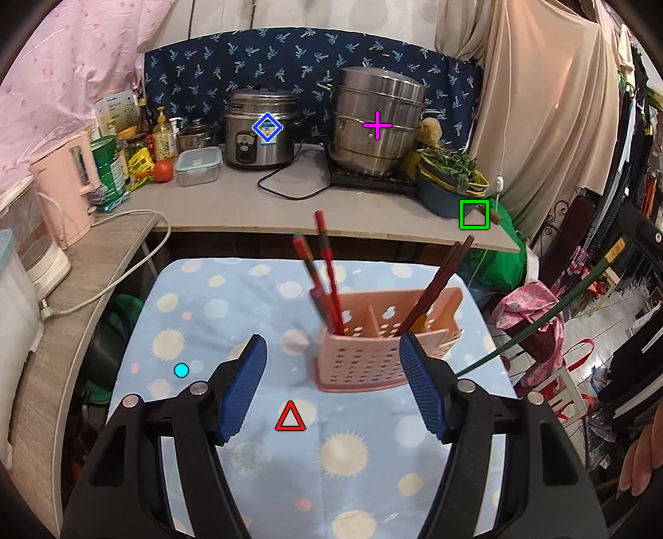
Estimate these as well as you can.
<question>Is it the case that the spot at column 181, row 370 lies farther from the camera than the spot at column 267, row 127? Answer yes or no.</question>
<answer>no</answer>
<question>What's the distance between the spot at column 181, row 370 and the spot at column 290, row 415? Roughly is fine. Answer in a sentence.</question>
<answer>The segment joining the spot at column 181, row 370 and the spot at column 290, row 415 has a length of 0.18 metres.</answer>
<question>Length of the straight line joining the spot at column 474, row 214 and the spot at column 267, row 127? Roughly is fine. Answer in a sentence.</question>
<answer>The distance of the spot at column 474, row 214 from the spot at column 267, row 127 is about 0.75 metres.</answer>
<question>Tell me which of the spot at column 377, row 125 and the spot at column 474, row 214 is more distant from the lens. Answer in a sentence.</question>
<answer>Measured from the camera, the farther of the spot at column 377, row 125 and the spot at column 474, row 214 is the spot at column 474, row 214.</answer>
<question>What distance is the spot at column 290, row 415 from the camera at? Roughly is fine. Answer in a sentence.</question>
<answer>In camera coordinates, the spot at column 290, row 415 has a depth of 0.30 metres.</answer>
